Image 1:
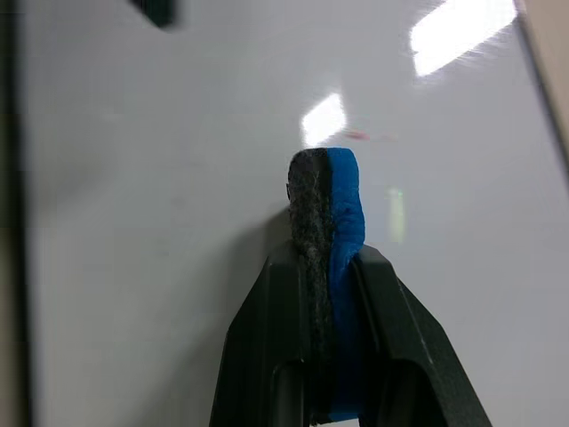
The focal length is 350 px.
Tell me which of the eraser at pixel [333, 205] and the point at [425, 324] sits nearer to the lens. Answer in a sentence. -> Comparing how far the eraser at pixel [333, 205] and the point at [425, 324] are from the camera, the nearer is the point at [425, 324].
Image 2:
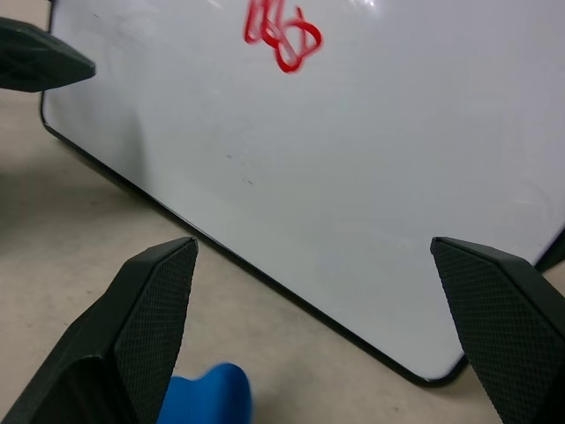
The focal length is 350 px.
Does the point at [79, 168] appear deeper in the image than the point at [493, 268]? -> Yes.
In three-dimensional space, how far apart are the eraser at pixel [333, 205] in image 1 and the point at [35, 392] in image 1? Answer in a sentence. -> The point at [35, 392] in image 1 lies at a distance from the eraser at pixel [333, 205] in image 1 of about 97 mm.
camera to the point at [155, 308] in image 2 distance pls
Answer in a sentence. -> Relative to the camera, the point at [155, 308] in image 2 sits at a depth of 72 mm.
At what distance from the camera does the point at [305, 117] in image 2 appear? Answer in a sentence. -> The point at [305, 117] in image 2 sits 154 mm from the camera.
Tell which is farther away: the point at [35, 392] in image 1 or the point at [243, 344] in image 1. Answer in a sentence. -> Seen from the camera, of the point at [35, 392] in image 1 and the point at [243, 344] in image 1 the further one is the point at [35, 392] in image 1.
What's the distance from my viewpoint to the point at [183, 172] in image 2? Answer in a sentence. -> In camera coordinates, the point at [183, 172] in image 2 has a depth of 194 mm.
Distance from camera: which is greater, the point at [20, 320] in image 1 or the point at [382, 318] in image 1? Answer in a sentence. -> Measured from the camera, the farther of the point at [20, 320] in image 1 and the point at [382, 318] in image 1 is the point at [20, 320] in image 1.
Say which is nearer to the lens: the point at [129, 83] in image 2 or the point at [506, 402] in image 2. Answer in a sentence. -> Comparing the point at [129, 83] in image 2 with the point at [506, 402] in image 2, the nearer to the camera is the point at [506, 402] in image 2.
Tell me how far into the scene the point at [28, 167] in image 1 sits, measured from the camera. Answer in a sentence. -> From the lens, the point at [28, 167] in image 1 is about 112 mm away.
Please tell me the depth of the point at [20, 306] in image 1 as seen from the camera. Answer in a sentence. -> Seen from the camera, the point at [20, 306] in image 1 lies at a depth of 102 mm.
